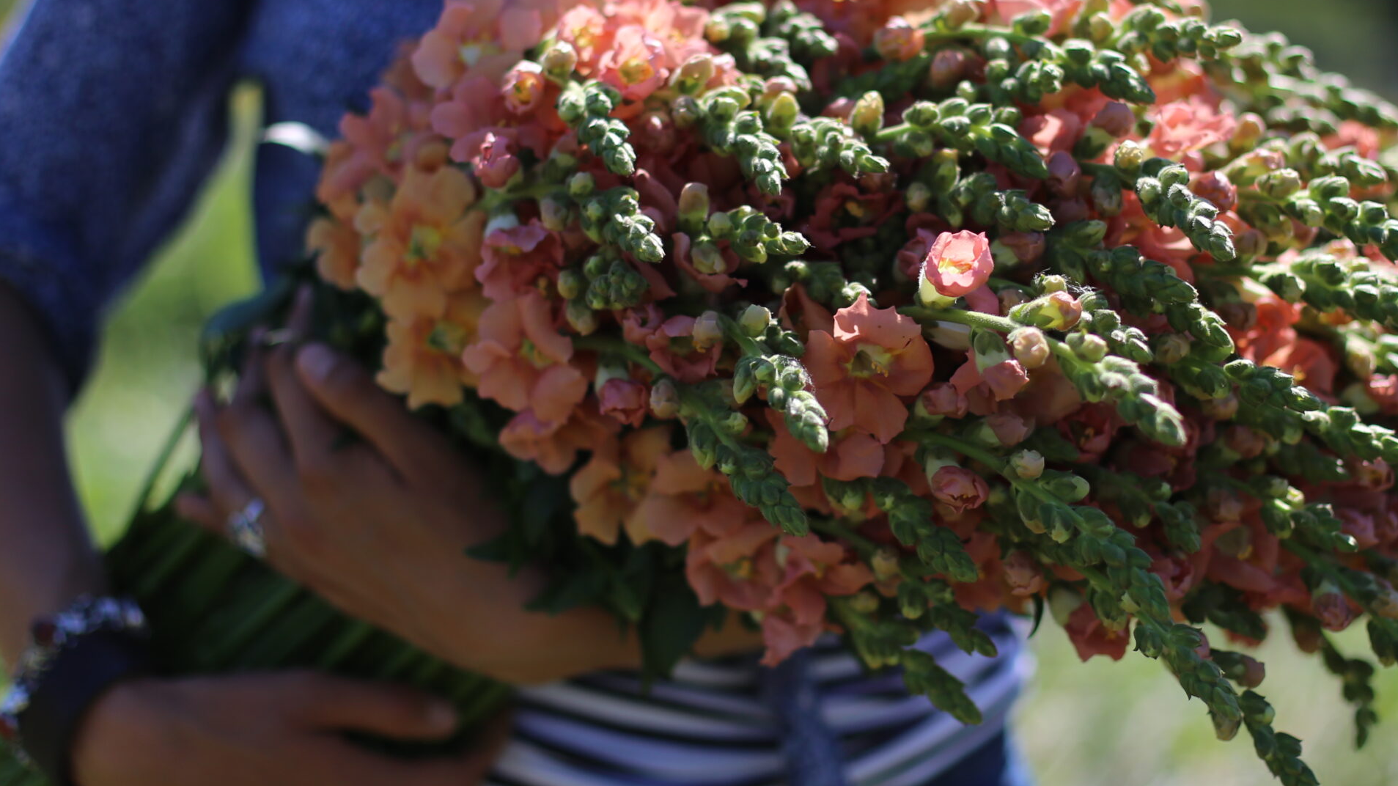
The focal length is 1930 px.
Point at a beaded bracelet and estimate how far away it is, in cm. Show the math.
Position in the image: (68, 680)
Edge pixels: (17, 757), (123, 598)
Size in the image = √((123 - 17)² + (757 - 598)²) = 191 px
Actual size ≈ 7.1 cm
Depth = focal length × actual size / size in the image = 1930 × 7.1 / 191 = 71.7 cm
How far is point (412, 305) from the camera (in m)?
0.606
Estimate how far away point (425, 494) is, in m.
0.666
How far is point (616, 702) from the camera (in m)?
0.732
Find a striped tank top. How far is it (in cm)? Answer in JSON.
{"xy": [721, 708], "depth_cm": 73.4}
